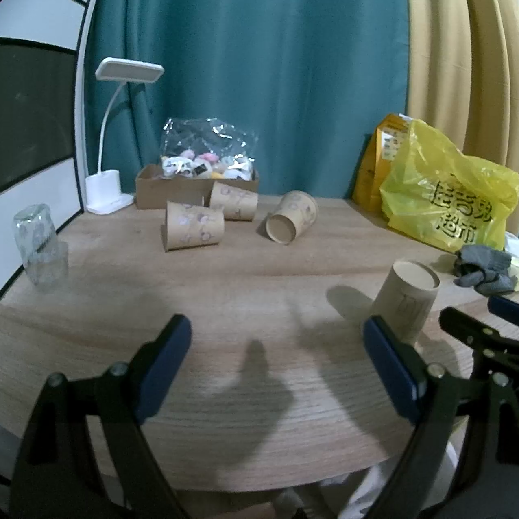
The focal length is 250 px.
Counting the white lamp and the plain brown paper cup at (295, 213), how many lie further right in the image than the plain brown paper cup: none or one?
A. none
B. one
A
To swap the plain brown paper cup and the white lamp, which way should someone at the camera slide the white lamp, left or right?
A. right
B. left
A
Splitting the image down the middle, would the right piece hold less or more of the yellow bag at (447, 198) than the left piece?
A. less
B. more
B
